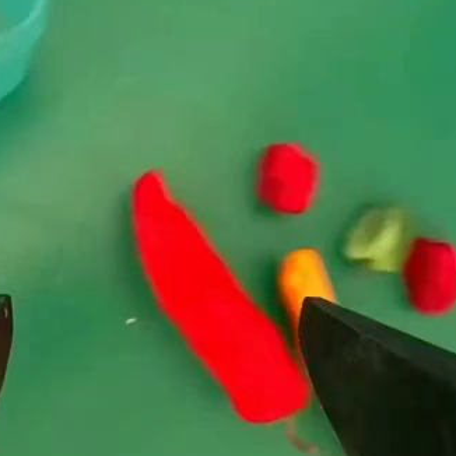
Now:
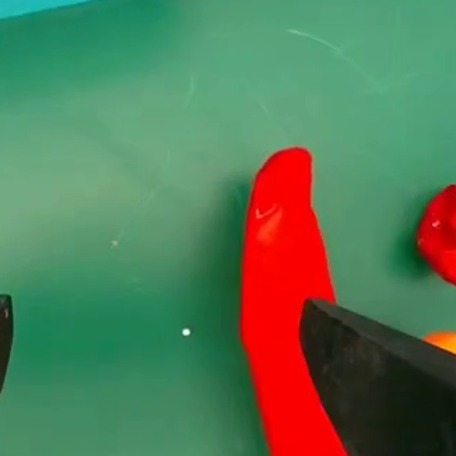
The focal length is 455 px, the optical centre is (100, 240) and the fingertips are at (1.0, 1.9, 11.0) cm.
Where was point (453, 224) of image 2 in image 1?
[275, 175]
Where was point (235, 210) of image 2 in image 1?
[126, 223]
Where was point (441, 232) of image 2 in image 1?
[270, 182]
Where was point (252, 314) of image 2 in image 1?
[163, 293]
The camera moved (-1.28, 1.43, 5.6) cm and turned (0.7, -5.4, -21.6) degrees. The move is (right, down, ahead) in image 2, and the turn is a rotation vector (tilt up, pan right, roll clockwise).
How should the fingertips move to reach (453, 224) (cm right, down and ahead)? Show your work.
Same point in image 1: (275, 175)
Lens distortion: small
Without the rotation = (275, 175) rotated by (-0.7, 5.4, 21.6) degrees = (336, 258)
Shift in x = 336 - 453 = -117 px
Pixels from centre = 336 - 100 = 236 px
Depth = (focal length · move right - pixels from centre · move ahead) / shift = (455 · (-1.28) - 236 · 5.6) / (-117) = (-582.4 - 1321.6) / (-117) = -1904 / (-117) = 16.3 cm
Right of the camera ≈ 12.9 cm
Down from the camera ≈ -0.6 cm
Offset = (right, down, depth) - fingertips = (12.9, -0.6, 16.3) - (1.0, 1.9, 11.0) = (11.9, -2.5, 5.3) cm
Between the fingers? no
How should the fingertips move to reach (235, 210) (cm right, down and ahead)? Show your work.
Same point in image 1: (126, 223)
Lens distortion: small
Without the rotation = (126, 223) rotated by (-0.7, 5.4, 21.6) degrees = (172, 247)
Shift in x = 172 - 235 = -63 px
Pixels from centre = 172 - 100 = 72 px
Depth = (focal length · move right - pixels from centre · move ahead) / shift = (455 · (-1.28) - 72 · 5.6) / (-63) = (-582.4 - 403.2) / (-63) = -985.6 / (-63) = 15.6 cm
Right of the camera = (x - centre x) · depth / focal length = (235 - 100) · 15.6 / 455 = 4.6 cm
Down from the camera = (y - centre y) · depth / focal length = (210 - 240) · 15.6 / 455 = -1.0 cm
Offset = (right, down, depth) - fingertips = (4.6, -1.0, 15.6) - (1.0, 1.9, 11.0) = (3.6, -2.9, 4.6) cm
Between the fingers? no
